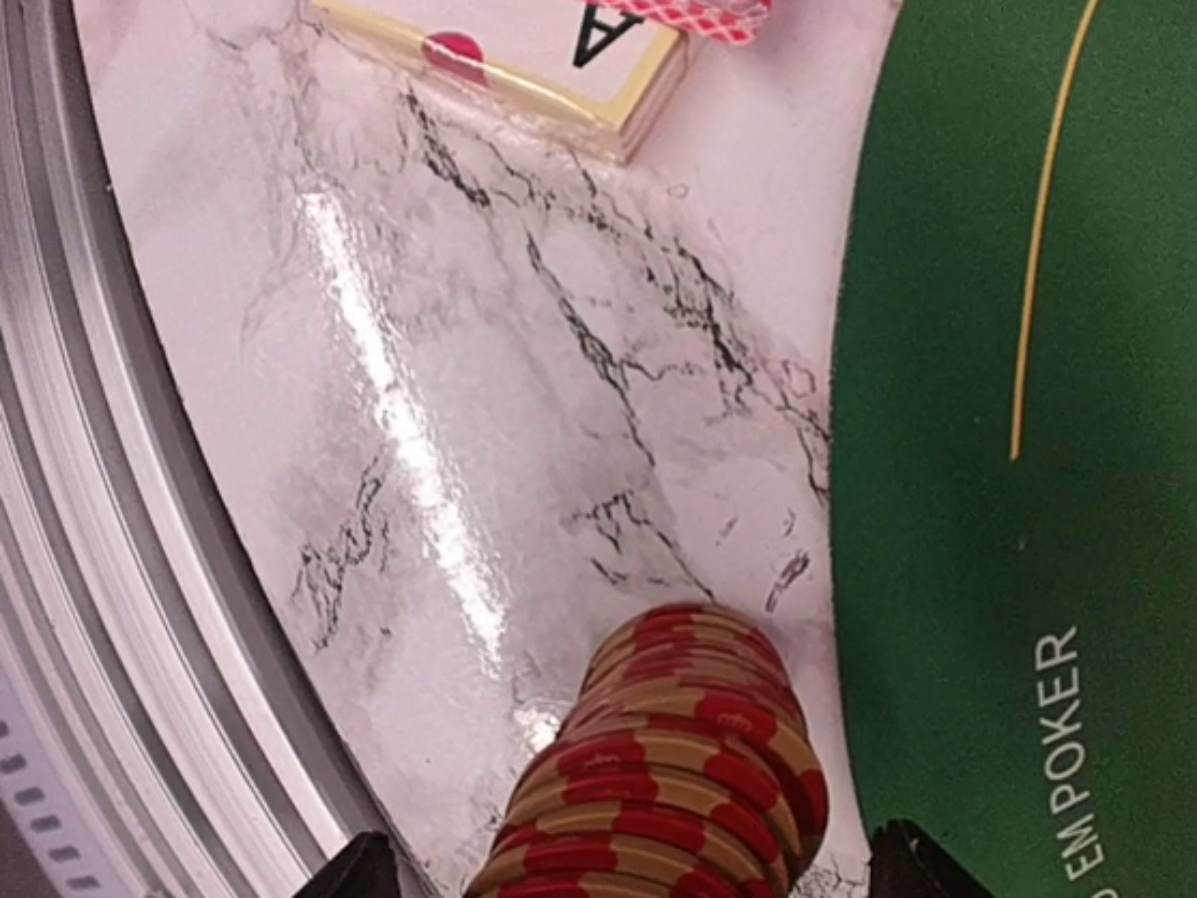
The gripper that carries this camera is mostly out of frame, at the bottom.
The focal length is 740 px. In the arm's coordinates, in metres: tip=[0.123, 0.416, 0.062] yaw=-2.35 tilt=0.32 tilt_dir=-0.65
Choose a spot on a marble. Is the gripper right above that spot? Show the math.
Marble: pixel (499, 419)
Going straight down, the gripper lands at: (638, 874)
Gap right in the picture: about -0.026 m
Gap up in the picture: about 0.061 m
Picture right, in the arm's axes = (cos(yaw), sin(yaw)) = (cos(-2.35), sin(-2.35)) = (-0.703, -0.711)
Picture up, in the arm's axes = (-sin(yaw), cos(yaw)) = (0.711, -0.703)
Move = gap right * picture right + gap up * picture up = -0.026 * (-0.703, -0.711) + 0.061 * (0.711, -0.703) = (0.062, -0.024) m
New position = tip + move = (0.123, 0.416) + (0.062, -0.024) = (0.185, 0.392) m
Length of the move = sqrt(0.062^2 + (-0.024)^2) = 0.066 m
Lined up (within 0.02 m)? 0.066 >= 0.02, so no
